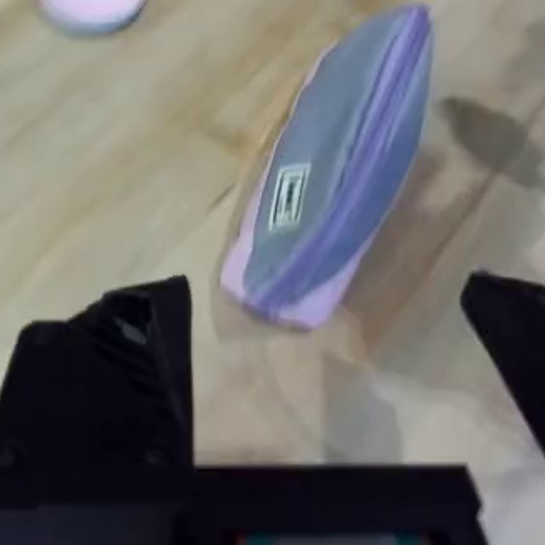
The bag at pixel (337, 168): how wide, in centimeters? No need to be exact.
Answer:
around 8 cm
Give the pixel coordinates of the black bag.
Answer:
There isn't a black bag in this view.
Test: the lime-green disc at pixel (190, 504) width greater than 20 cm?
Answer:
I don't see any lime-green disc in this image.
